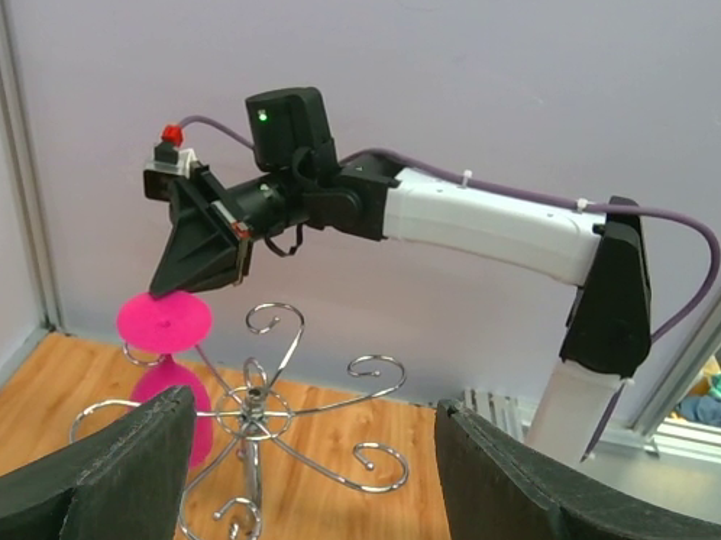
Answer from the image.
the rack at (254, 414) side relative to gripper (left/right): Left
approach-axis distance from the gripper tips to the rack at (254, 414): 144 millimetres
